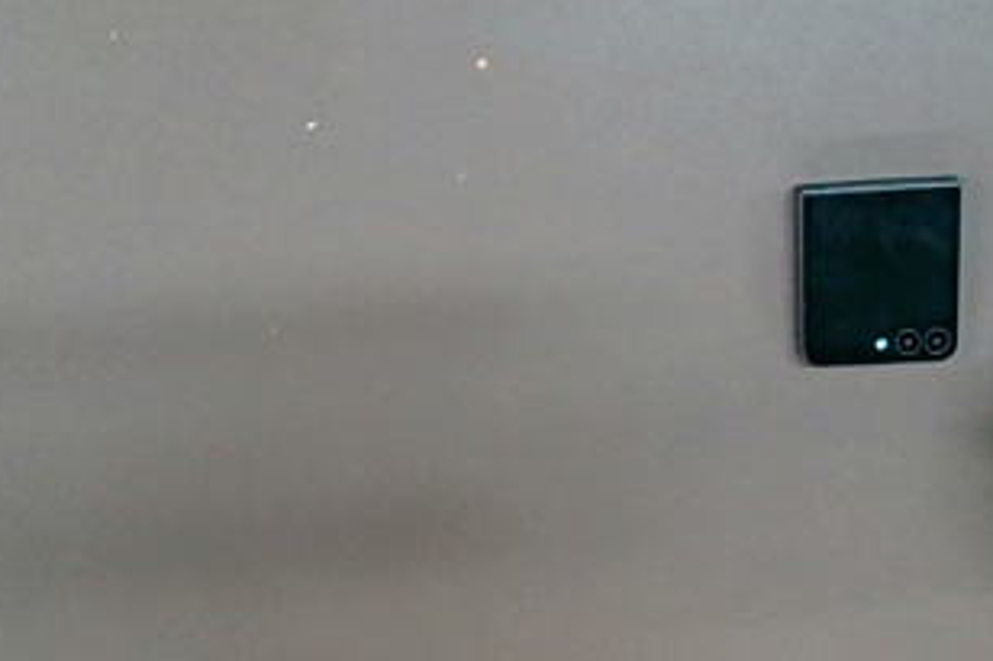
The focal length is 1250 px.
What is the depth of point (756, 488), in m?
0.61
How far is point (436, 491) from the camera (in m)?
0.61
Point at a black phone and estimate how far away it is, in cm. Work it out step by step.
Location: (881, 240)
Edge pixels: (876, 183), (880, 363)
Size in the image = sqrt((880 - 876)^2 + (363 - 183)^2) = 180 px
Physical size: about 8.2 cm
Depth = focal length * physical size / size in the image = 1250 * 8.2 / 180 = 56.9 cm
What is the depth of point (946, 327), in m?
0.57
